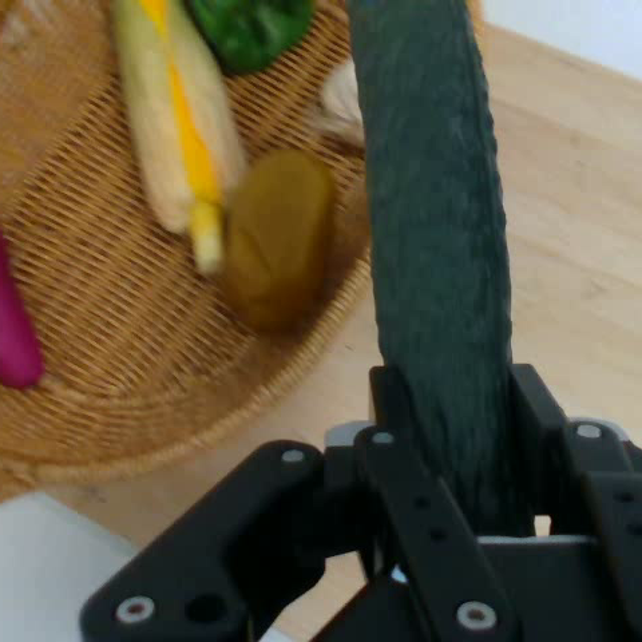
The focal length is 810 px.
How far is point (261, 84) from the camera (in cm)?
48.2
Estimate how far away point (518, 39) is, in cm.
48.4
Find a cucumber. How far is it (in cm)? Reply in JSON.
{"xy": [440, 273], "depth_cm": 18.4}
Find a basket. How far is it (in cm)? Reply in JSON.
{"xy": [10, 113], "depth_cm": 47.2}
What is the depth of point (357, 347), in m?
0.428
